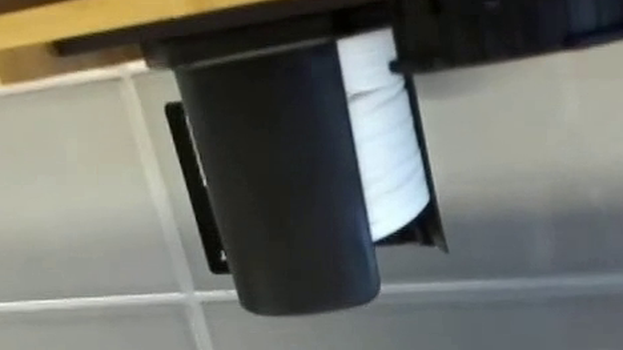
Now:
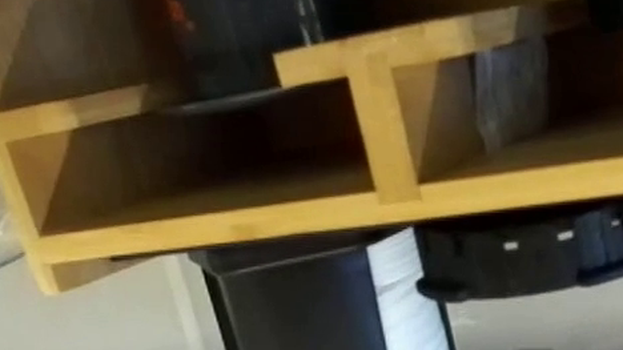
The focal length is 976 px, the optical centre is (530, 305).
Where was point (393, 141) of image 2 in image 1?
out of view
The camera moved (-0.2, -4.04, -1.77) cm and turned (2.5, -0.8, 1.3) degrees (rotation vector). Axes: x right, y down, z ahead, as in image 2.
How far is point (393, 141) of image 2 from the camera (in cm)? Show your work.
Match in image 1: out of view, so can't triangulate
Depth ≈ 22.2 cm
